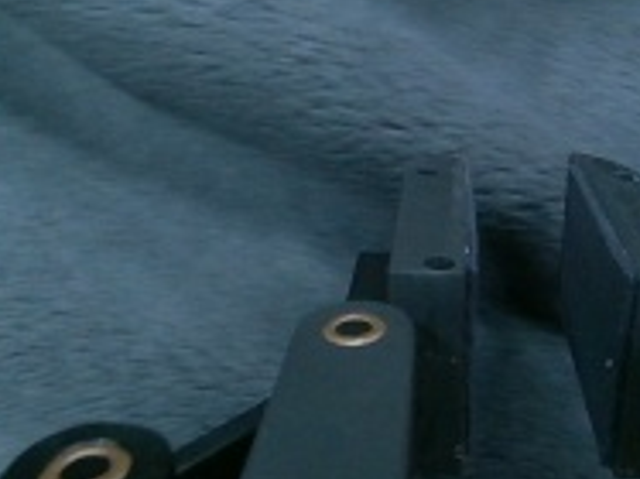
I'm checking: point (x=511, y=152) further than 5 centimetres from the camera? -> Yes
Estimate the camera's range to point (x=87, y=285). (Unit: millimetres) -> About 114 millimetres.
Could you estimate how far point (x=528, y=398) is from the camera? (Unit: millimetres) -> Roughly 99 millimetres from the viewpoint.
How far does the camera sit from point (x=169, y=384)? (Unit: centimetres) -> It's about 10.5 centimetres away.
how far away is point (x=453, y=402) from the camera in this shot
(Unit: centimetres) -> 7.7 centimetres from the camera.
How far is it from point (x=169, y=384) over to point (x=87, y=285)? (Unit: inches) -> It comes to 0.8 inches.
